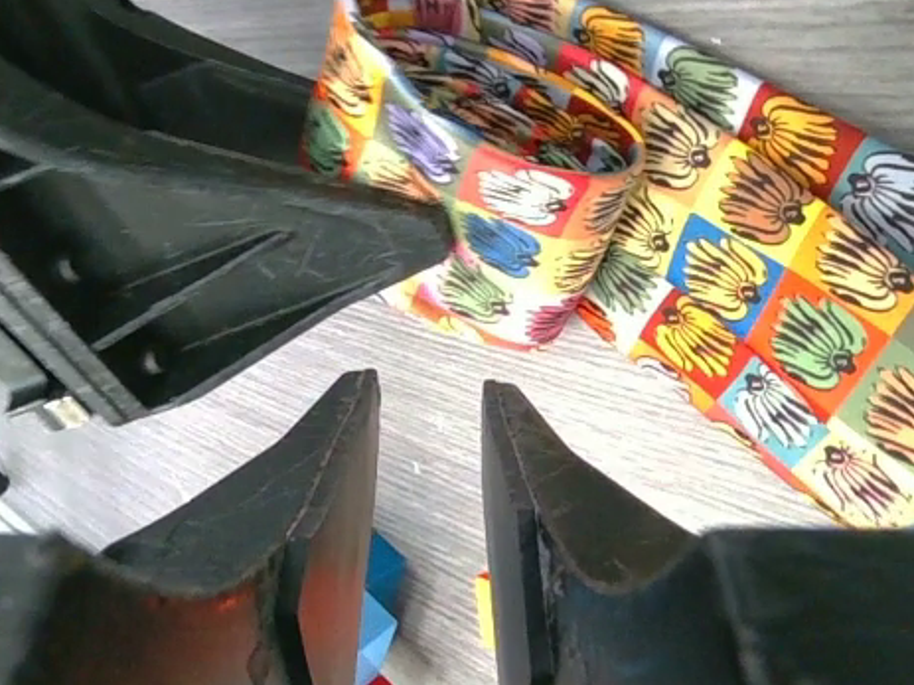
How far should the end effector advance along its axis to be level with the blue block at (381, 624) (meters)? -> Roughly 0.012 meters.
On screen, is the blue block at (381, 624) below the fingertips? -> Yes.
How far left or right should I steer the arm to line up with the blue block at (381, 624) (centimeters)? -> 1.6 centimeters left, more or less.
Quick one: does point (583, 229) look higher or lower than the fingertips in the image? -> In the image, point (583, 229) appears higher than the fingertips.
